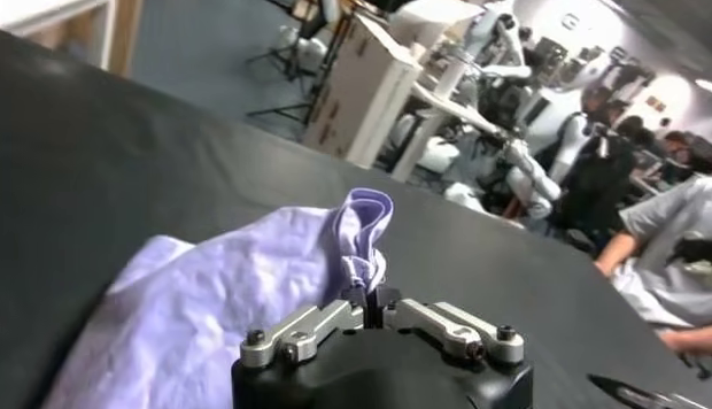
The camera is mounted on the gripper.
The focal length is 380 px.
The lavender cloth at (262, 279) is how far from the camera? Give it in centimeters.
around 26.6 centimeters
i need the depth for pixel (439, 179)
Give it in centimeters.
around 315.5 centimeters
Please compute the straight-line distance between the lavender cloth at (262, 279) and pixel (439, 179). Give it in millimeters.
around 2998 millimeters
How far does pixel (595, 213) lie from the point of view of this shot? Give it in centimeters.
around 270.1 centimeters
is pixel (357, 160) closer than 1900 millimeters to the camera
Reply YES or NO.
YES
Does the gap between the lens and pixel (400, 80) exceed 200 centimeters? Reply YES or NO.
NO
